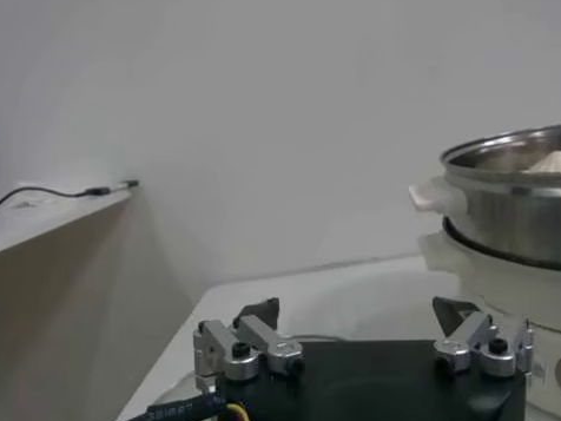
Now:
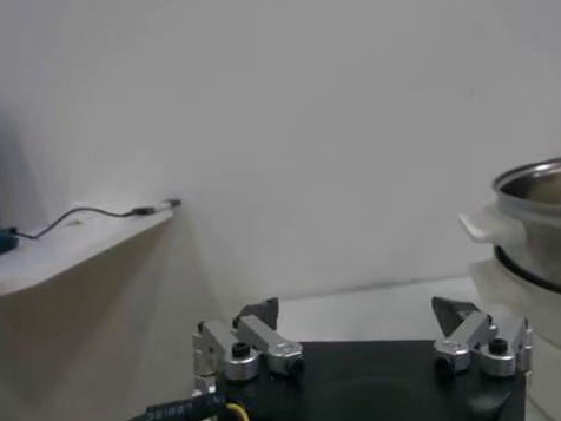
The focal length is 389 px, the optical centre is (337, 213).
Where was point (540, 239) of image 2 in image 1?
[481, 206]
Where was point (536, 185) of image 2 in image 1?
[484, 161]
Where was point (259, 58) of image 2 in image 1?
[215, 33]
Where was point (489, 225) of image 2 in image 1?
[433, 194]
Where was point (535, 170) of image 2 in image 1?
[483, 145]
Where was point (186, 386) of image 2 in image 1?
[149, 369]
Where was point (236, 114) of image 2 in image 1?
[192, 91]
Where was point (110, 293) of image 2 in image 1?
[65, 277]
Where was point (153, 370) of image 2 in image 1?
[114, 355]
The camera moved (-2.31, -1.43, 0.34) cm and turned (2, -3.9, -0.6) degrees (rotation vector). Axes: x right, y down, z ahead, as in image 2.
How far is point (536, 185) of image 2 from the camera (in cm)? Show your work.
Same point in image 1: (484, 161)
Lens distortion: small
Without the rotation = (484, 161) rotated by (-2, 3.9, 0.6) degrees = (515, 175)
Parallax in x = 515 − 536 = -21 px
Pixels from centre = 515 − 337 = 178 px
Depth = (focal length × move right − pixels from centre × move ahead) / parallax = (389 × (-2.31) − 178 × 0.34) / (-21) = (-898.59 − 60.52) / (-21) = -959.11 / (-21) = 45.7 cm
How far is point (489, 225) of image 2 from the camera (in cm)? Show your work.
Same point in image 1: (433, 194)
Lens distortion: small
Without the rotation = (433, 194) rotated by (-2, 3.9, 0.6) degrees = (462, 209)
Parallax in x = 462 − 489 = -27 px
Pixels from centre = 462 − 337 = 125 px
Depth = (focal length × move right − pixels from centre × move ahead) / parallax = (389 × (-2.31) − 125 × 0.34) / (-27) = (-898.59 − 42.5) / (-27) = -941.09 / (-27) = 34.9 cm
